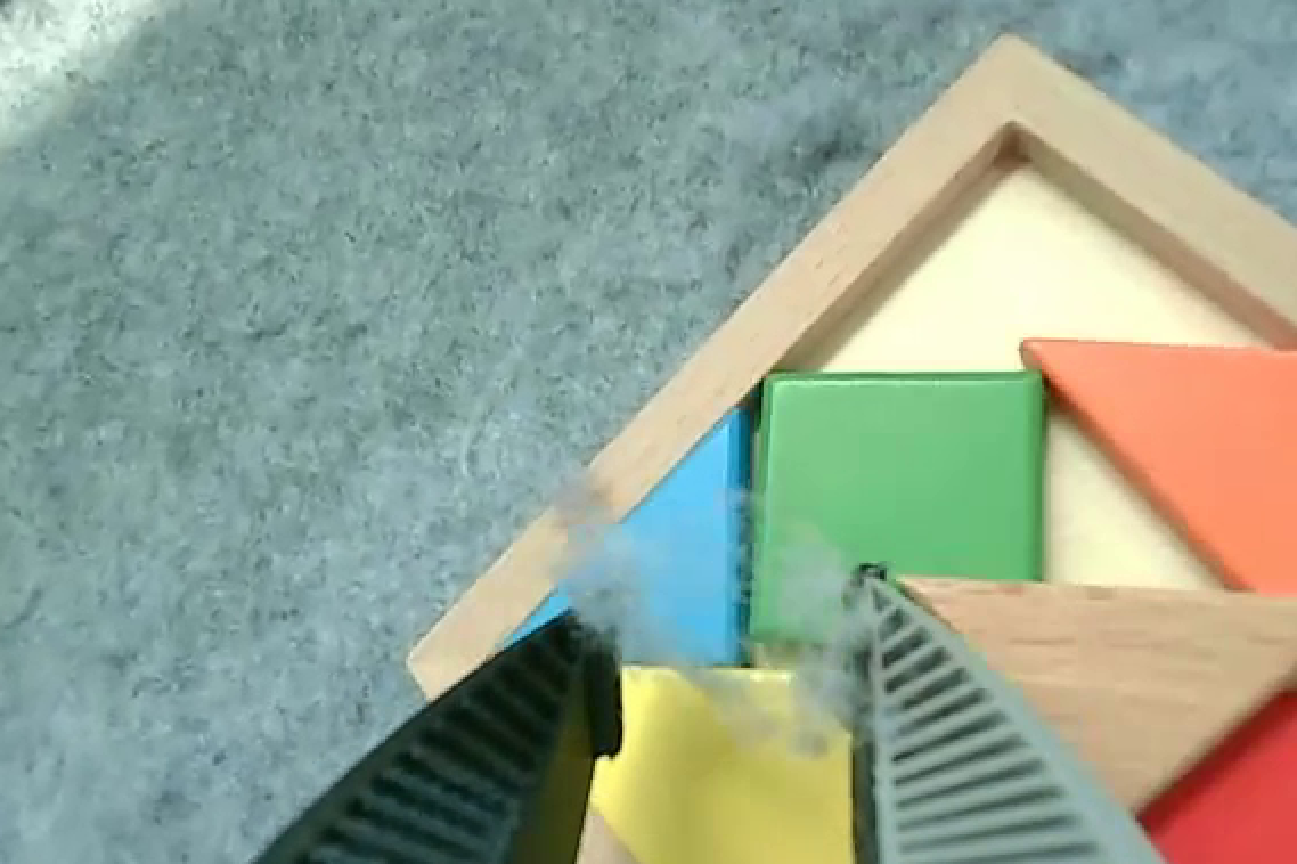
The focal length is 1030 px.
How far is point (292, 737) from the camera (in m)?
0.157
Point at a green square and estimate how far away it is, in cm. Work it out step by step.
Position in the image: (908, 470)
Endpoints: (755, 506), (1040, 506)
Size in the image = 1040 - 755 = 285 px
True size: about 3.4 cm
Distance from the camera = focal length * true size / size in the image = 1030 * 3.4 / 285 = 12.3 cm
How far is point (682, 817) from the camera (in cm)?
12.7
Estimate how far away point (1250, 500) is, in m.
0.116
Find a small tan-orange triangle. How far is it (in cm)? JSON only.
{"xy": [1145, 675], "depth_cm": 11.2}
